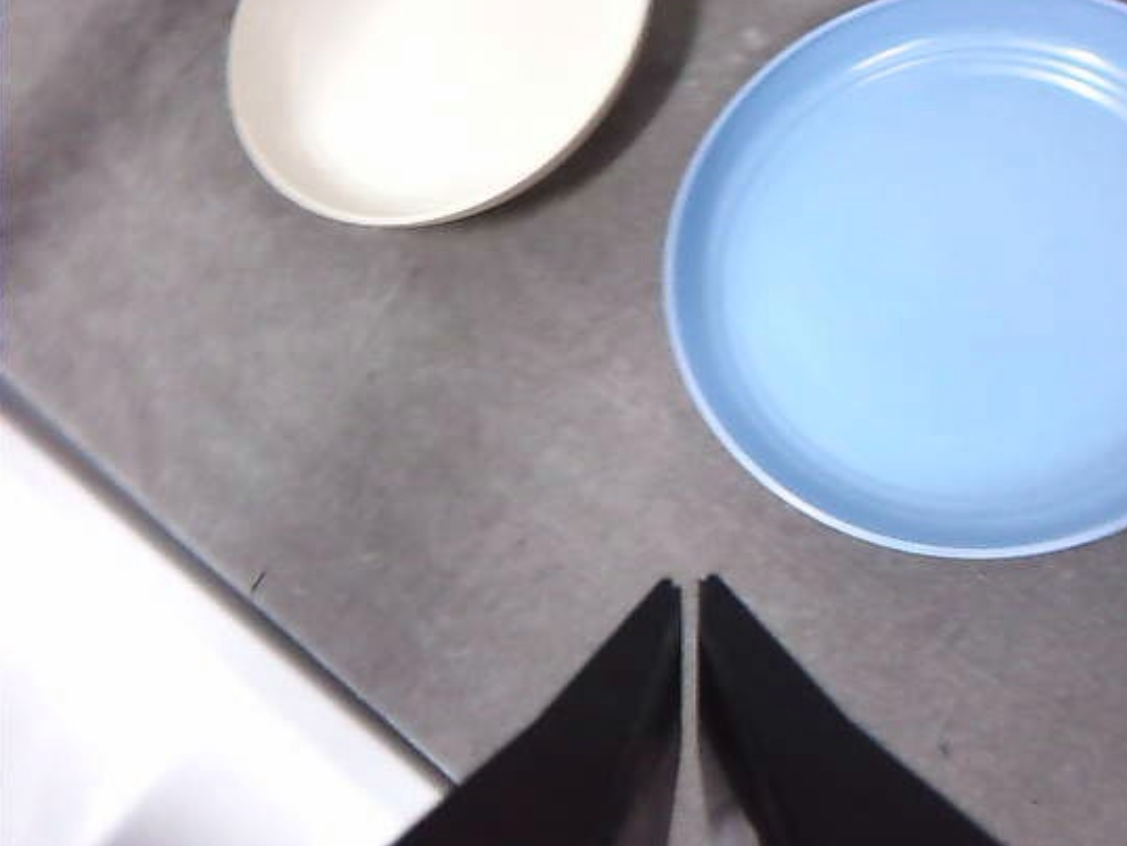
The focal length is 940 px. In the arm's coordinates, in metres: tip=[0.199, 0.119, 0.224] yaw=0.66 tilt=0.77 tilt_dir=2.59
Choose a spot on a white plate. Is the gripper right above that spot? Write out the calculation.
White plate: pixel (438, 34)
Going straight down, the gripper lands at: (884, 677)
Gap right in the picture ≈ -0.177 m
Gap up in the picture ≈ 0.273 m
Picture right, in the arm's axes = (cos(yaw), sin(yaw)) = (cos(0.66), sin(0.66)) = (0.790, 0.613)
Picture up, in the arm's axes = (-sin(yaw), cos(yaw)) = (-0.613, 0.790)
Move = gap right · picture right + gap up · picture up = -0.177 · (0.790, 0.613) + 0.273 · (-0.613, 0.790) = (-0.307, 0.107) m
Target = tip + move = (0.199, 0.119) + (-0.307, 0.107) = (-0.108, 0.226) m
Length of the move = √((-0.307)² + 0.107²) = 0.325 m
Lined up (within 0.02 m)? 0.325 ≥ 0.02, so no
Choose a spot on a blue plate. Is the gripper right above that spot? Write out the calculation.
Blue plate: pixel (987, 264)
Going straight down, the gripper lands at: (884, 677)
Gap right in the picture ≈ 0.044 m
Gap up in the picture ≈ 0.135 m
Picture right, in the arm's axes = (cos(yaw), sin(yaw)) = (cos(0.66), sin(0.66)) = (0.790, 0.613)
Picture up, in the arm's axes = (-sin(yaw), cos(yaw)) = (-0.613, 0.790)
Move = gap right · picture right + gap up · picture up = 0.044 · (0.790, 0.613) + 0.135 · (-0.613, 0.790) = (-0.048, 0.134) m
Target = tip + move = (0.199, 0.119) + (-0.048, 0.134) = (0.151, 0.253) m
Length of the move = √((-0.048)² + 0.134²) = 0.142 m
Lined up (within 0.02 m)? 0.142 ≥ 0.02, so no
